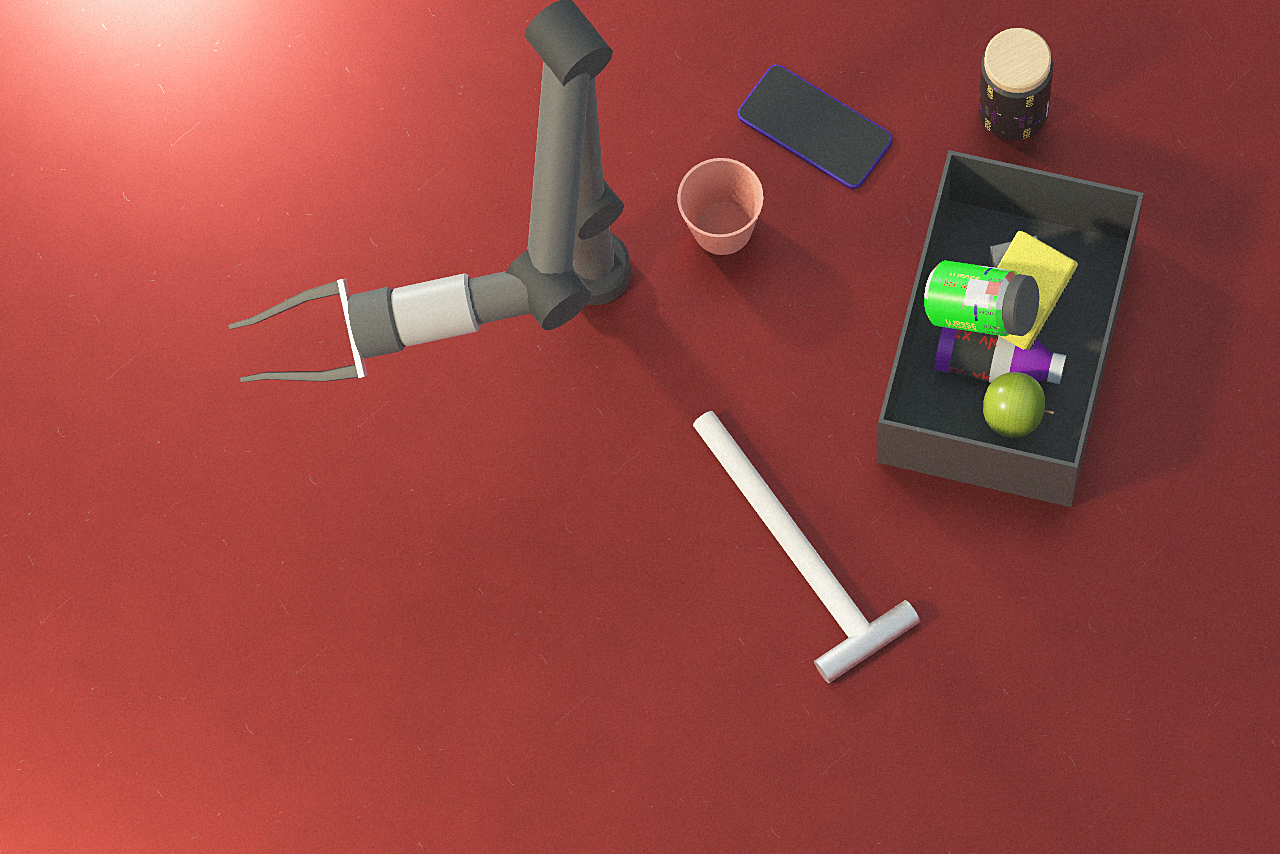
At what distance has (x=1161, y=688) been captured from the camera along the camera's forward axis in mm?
4060

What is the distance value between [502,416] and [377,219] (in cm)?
25.7

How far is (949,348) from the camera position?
413.2 centimetres

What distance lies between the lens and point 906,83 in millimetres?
4295

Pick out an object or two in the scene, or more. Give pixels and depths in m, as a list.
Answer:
- jar [981,299]: 4.038 m

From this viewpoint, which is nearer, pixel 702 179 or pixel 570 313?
pixel 570 313

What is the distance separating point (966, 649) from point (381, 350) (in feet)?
2.279

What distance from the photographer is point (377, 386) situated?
13.812 ft

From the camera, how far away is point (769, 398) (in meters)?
4.184

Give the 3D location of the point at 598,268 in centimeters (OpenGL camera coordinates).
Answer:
(-4.2, 16.1, -417.4)

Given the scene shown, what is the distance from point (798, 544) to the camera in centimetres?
410.3

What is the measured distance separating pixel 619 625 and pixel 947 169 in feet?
1.851

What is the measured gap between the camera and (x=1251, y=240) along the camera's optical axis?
13.833 feet

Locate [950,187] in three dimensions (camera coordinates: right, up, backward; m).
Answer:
(0.318, 0.246, -4.214)

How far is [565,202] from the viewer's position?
12.326 ft

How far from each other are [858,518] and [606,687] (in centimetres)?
30.7

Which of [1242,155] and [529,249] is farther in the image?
[1242,155]
